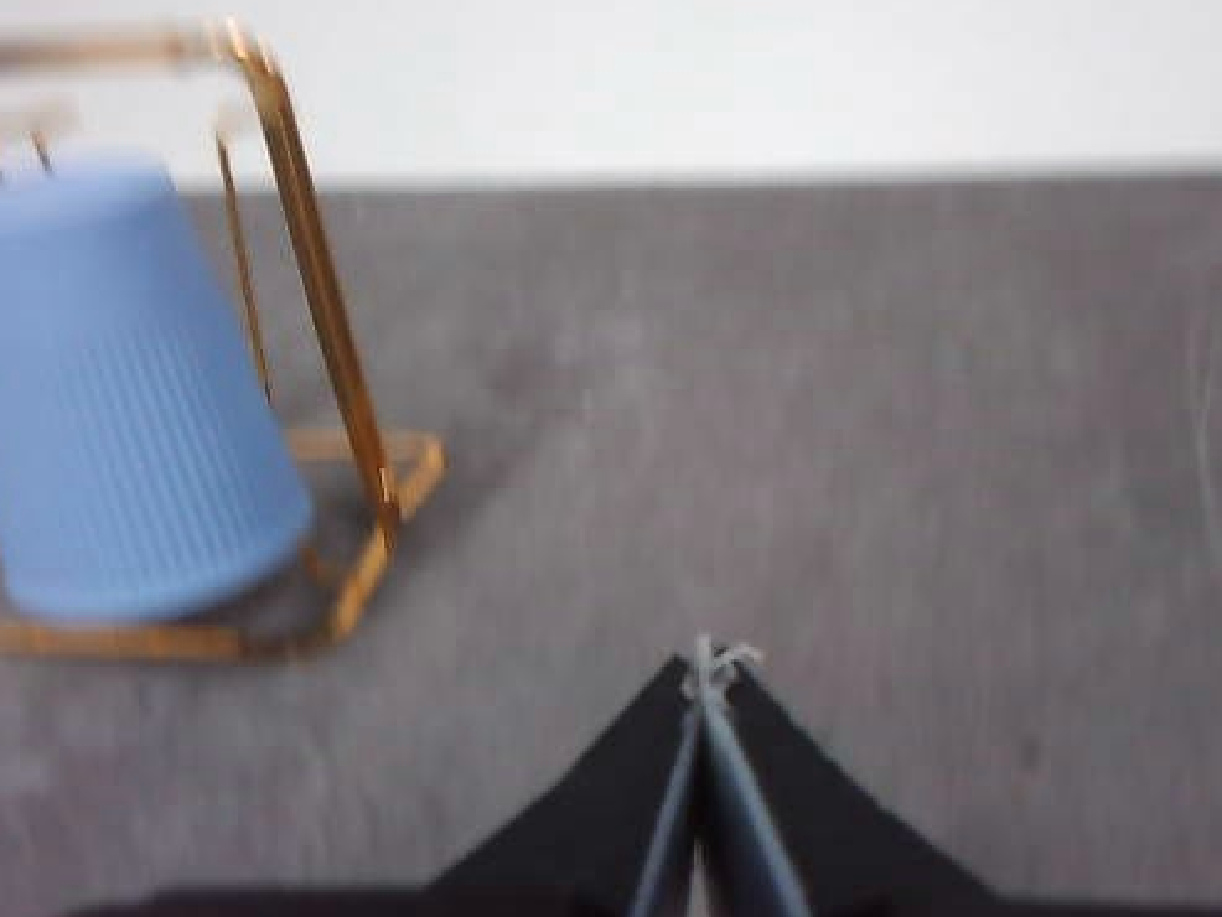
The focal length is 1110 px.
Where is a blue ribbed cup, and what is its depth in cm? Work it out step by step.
Pixel: (145, 494)
Opposite edges: (60, 161), (177, 615)
Apparent size = sqrt((177 - 60)**2 + (615 - 161)**2) = 469 px
True size ~ 11.8 cm
Distance = focal length * true size / apparent size = 1110 * 11.8 / 469 = 27.9 cm
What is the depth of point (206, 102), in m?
0.76
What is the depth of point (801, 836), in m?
0.09
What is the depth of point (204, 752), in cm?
30.4
